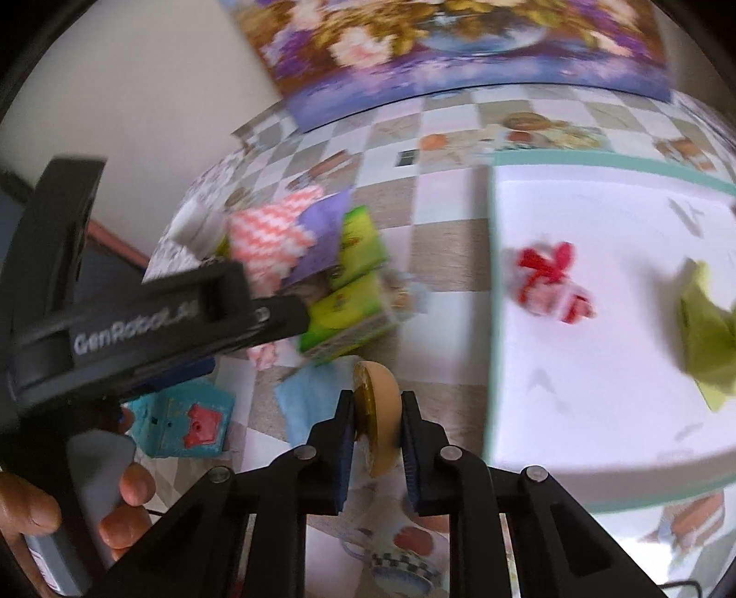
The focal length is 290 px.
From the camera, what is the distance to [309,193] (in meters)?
0.287

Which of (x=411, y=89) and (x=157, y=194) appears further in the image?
(x=157, y=194)

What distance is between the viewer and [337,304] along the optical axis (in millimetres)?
183

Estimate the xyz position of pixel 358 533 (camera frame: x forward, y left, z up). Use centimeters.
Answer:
(14.2, 0.8, -15.5)

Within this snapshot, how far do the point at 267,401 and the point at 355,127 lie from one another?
349 mm

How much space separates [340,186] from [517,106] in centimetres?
22.3

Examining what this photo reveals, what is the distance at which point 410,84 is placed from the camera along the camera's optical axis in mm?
299

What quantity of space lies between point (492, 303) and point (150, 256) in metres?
1.709

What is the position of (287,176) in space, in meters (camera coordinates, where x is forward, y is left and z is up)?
(0.358, 0.112, 0.172)

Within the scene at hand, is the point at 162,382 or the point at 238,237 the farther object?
the point at 238,237

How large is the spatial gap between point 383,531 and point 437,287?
0.558ft

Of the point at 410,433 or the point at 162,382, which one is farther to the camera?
the point at 162,382

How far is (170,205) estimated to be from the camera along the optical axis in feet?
2.632

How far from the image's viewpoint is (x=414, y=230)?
22.1 cm

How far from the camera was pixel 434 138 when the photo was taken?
258mm

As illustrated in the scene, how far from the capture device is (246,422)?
22.2 centimetres

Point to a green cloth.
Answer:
(706, 331)

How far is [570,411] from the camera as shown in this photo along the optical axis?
0.119 m
